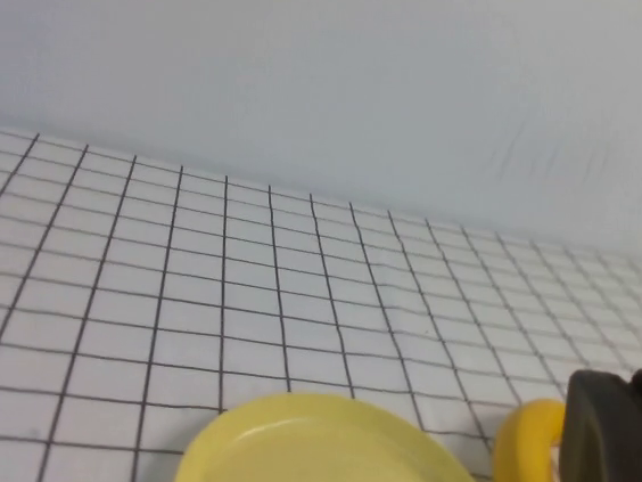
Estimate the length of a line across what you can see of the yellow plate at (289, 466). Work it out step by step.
Real span ≈ 17.7 cm
Edge pixels: (179, 467), (462, 467)
Span in the image = 462 - 179 = 283 px
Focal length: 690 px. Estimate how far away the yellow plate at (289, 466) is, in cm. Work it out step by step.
Distance = focal length · real span / span in the image = 690 · 17.7 / 283 = 43.2 cm
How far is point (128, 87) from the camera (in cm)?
70.7
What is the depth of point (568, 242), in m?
0.883
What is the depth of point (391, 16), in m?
0.701
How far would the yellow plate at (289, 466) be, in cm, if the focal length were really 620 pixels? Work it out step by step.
Distance = focal length · real span / span in the image = 620 · 17.7 / 283 = 38.8 cm
